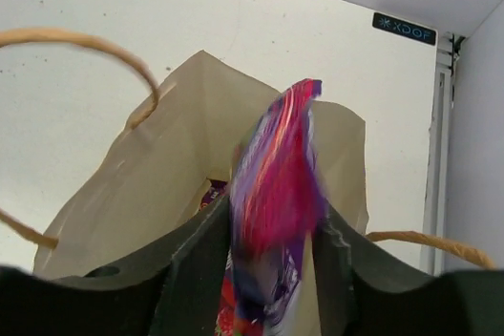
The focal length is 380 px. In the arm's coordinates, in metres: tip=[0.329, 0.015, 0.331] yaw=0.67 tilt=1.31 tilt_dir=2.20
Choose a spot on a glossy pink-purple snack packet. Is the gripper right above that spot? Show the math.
Glossy pink-purple snack packet: pixel (278, 168)
Going straight down, the gripper lands at: (270, 204)
Error right in the image ≈ -0.001 m
Error up in the image ≈ 0.005 m
Image right, in the arm's axes = (cos(yaw), sin(yaw)) = (cos(0.67), sin(0.67)) = (0.784, 0.621)
Image up, in the arm's axes = (-sin(yaw), cos(yaw)) = (-0.621, 0.784)
Move = error right · image right + error up · image up = -0.001 · (0.784, 0.621) + 0.005 · (-0.621, 0.784) = (-0.004, 0.003) m
Target = tip + move = (0.329, 0.015) + (-0.004, 0.003) = (0.325, 0.018) m
Length of the move = √((-0.004)² + 0.003²) = 0.005 m
Lined up (within 0.02 m)? 0.005 < 0.02, so yes
